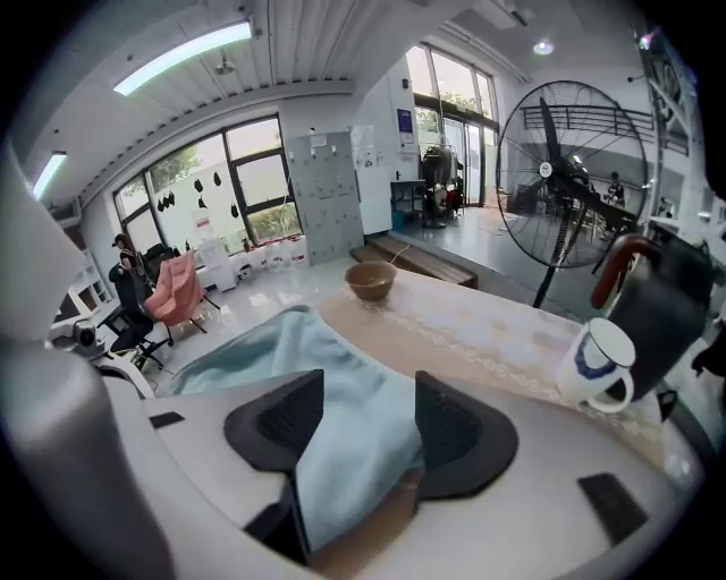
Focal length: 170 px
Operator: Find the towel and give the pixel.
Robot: 283,340
